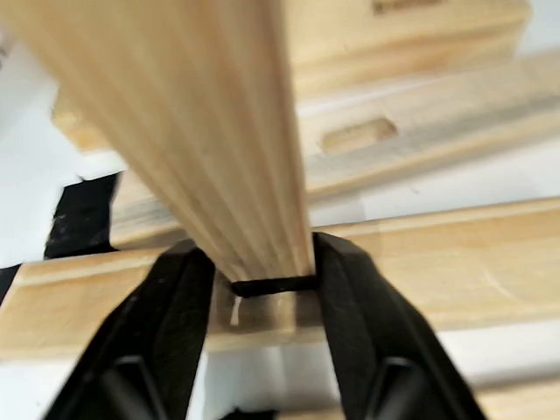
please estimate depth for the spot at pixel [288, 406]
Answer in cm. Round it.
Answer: 9 cm, roughly.
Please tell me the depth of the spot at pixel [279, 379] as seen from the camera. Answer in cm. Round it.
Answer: The camera is 10 cm from the spot at pixel [279, 379].
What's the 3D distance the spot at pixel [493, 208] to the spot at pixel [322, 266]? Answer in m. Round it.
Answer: They're about 0.07 m apart.
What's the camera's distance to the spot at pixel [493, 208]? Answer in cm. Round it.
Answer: Maybe 10 cm.
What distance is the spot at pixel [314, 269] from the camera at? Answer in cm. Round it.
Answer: 9 cm or so.
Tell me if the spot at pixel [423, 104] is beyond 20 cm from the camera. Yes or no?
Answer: No
